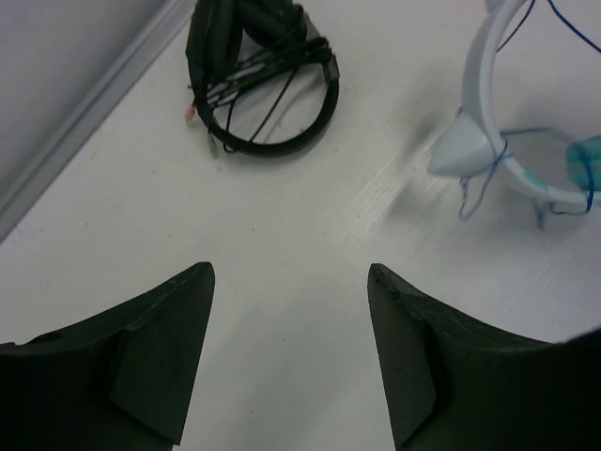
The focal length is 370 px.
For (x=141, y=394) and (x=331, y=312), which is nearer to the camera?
(x=141, y=394)

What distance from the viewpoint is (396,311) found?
0.105 m

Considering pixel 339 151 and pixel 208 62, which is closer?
pixel 208 62

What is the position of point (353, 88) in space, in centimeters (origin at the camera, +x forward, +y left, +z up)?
(42.5, -5.9, 16.5)

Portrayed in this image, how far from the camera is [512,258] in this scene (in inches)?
15.31

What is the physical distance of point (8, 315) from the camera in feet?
1.466

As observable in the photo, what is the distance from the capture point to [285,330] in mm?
409

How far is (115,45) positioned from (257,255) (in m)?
0.341

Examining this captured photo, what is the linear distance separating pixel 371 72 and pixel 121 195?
33.3cm

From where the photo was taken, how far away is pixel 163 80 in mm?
453

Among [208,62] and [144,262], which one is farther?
[144,262]

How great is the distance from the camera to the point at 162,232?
1.428 feet

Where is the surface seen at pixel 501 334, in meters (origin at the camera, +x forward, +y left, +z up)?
(0.077, -0.042, -0.022)

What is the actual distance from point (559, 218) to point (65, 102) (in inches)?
24.22

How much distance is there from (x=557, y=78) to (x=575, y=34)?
0.054 meters

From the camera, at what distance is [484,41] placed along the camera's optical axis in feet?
0.827

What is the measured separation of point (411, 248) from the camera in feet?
1.317

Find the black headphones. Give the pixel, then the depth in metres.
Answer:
[264, 85], 0.437 metres
